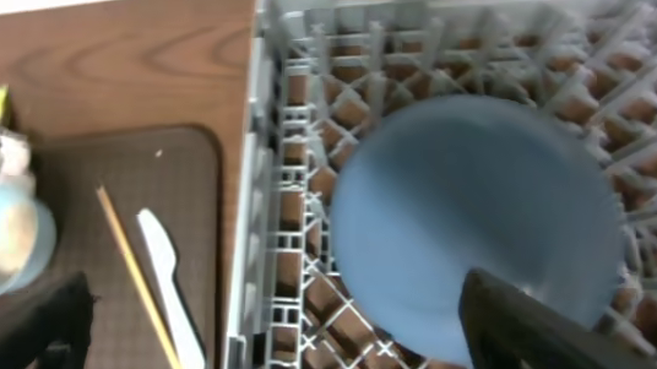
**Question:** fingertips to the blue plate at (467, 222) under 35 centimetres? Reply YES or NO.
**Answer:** YES

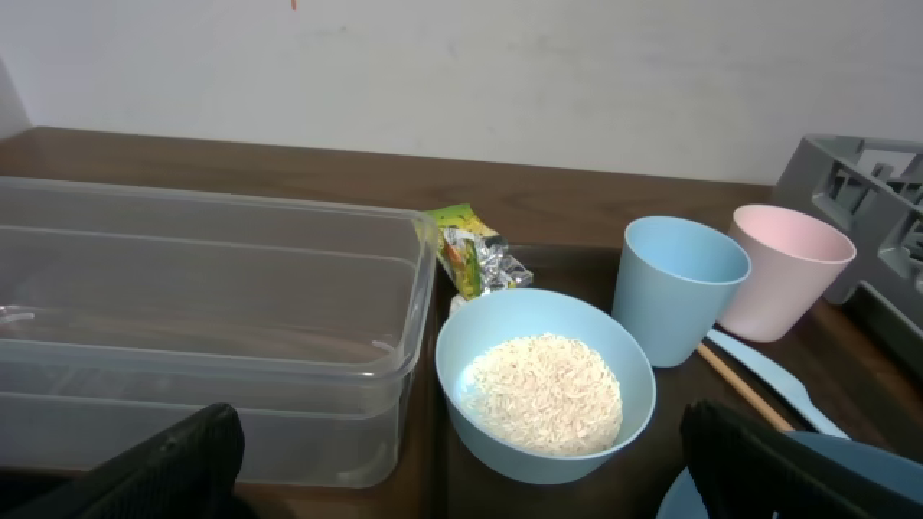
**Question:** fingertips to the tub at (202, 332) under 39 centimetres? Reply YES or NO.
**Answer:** YES

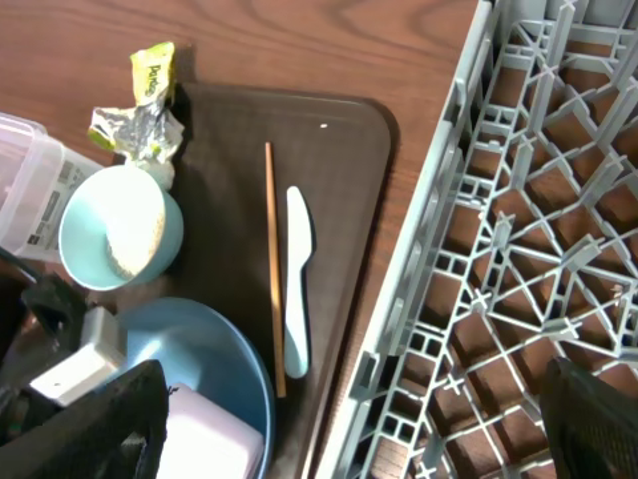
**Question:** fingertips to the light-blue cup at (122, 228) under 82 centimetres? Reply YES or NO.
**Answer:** YES

